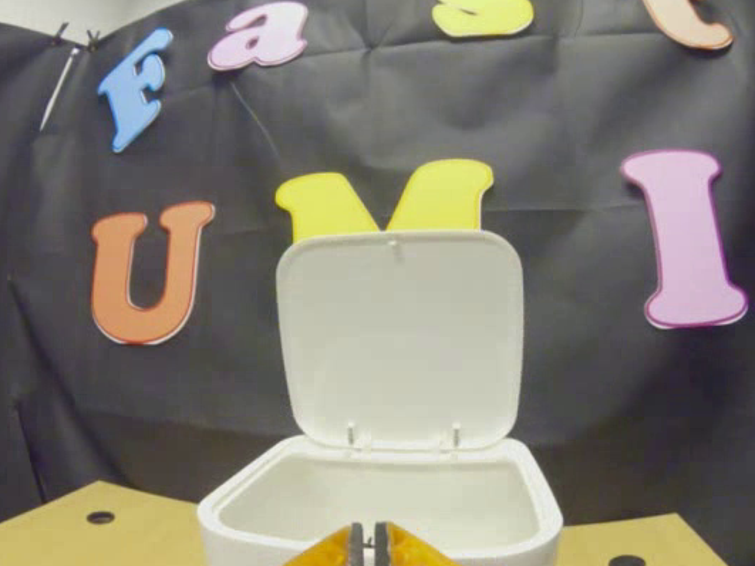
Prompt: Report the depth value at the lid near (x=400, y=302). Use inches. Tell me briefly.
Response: The camera is separated from the lid near (x=400, y=302) by 14.0in.

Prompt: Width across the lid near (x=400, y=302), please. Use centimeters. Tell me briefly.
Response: For the lid near (x=400, y=302), the width is 19.6cm.

